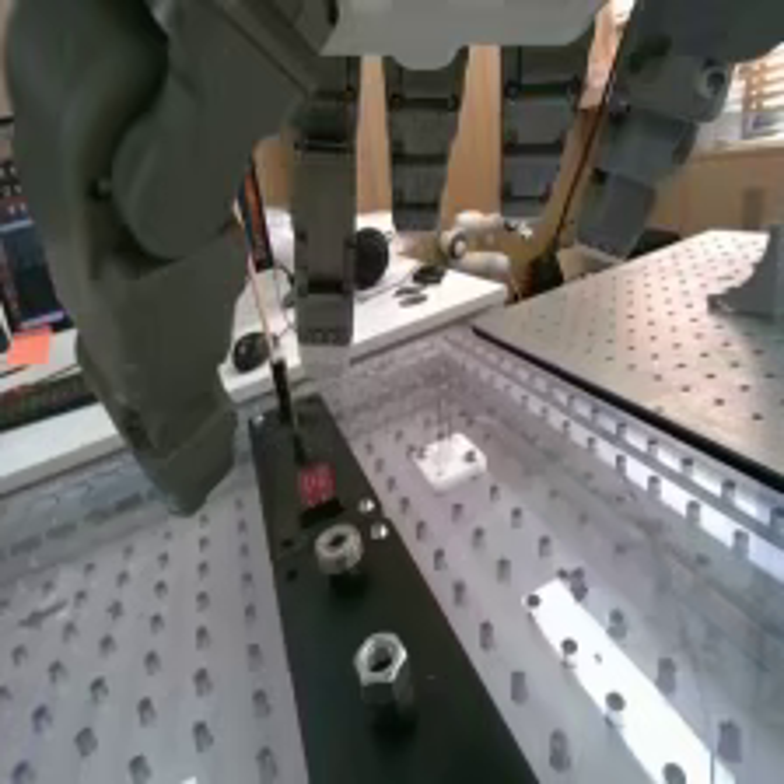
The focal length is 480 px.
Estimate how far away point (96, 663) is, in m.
0.244
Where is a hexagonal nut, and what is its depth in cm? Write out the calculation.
Pixel: (383, 663)
Opposite edges: (358, 673), (411, 673)
Size in pixels = 411 - 358 = 53 px
Physical size ≈ 1.9 cm
Depth = focal length * physical size / size in pixels = 480 * 1.9 / 53 = 17.2 cm
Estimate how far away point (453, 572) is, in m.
0.244
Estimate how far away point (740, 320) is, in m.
0.416
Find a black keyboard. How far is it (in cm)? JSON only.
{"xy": [40, 400], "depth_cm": 87.3}
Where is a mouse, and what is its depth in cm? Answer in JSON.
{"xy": [250, 351], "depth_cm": 80.4}
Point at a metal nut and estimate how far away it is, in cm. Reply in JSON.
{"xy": [337, 547], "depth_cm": 24.6}
